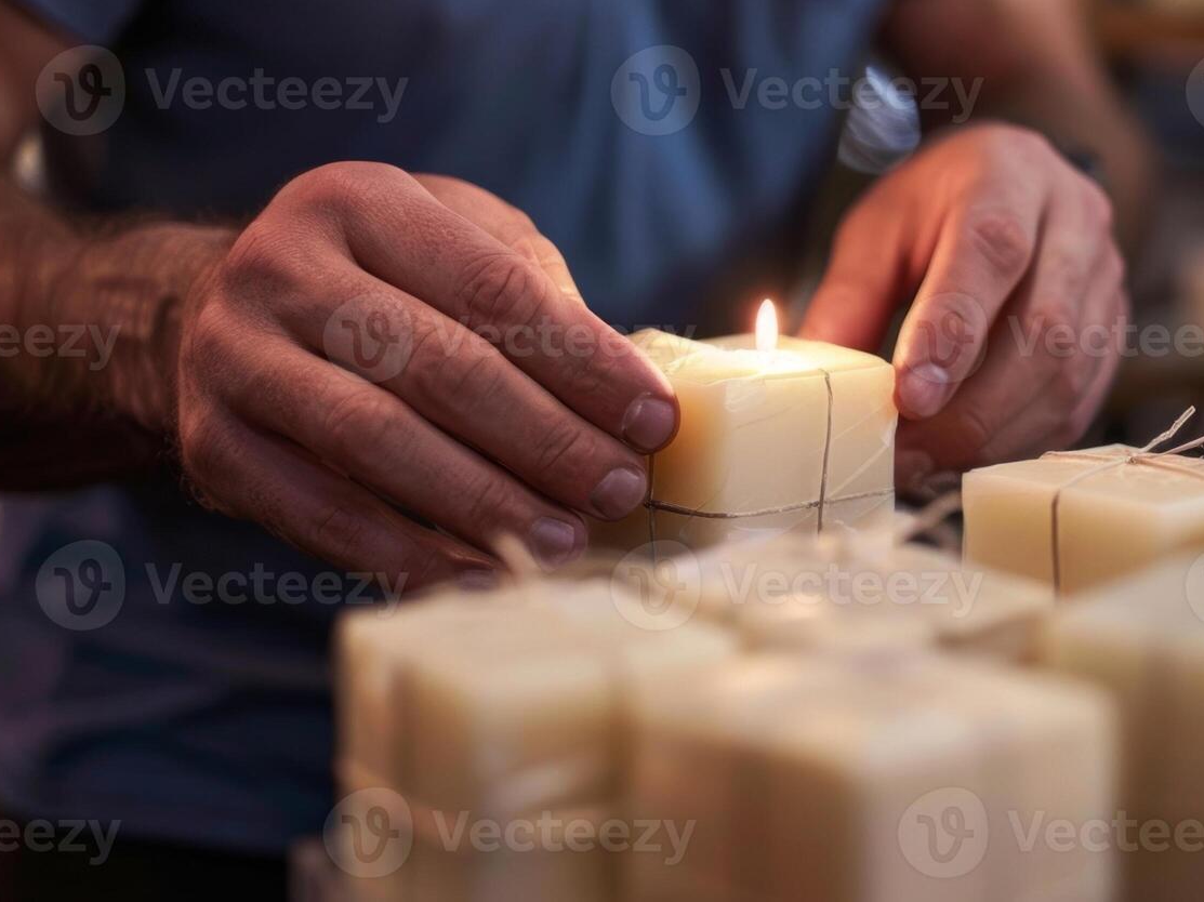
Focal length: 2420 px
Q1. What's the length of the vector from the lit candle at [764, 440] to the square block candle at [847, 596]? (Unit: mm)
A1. 114

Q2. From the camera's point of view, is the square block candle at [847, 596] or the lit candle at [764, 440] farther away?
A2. lit candle

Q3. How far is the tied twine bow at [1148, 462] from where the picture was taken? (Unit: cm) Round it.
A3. 54

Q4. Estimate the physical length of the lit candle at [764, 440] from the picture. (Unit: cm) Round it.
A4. 8

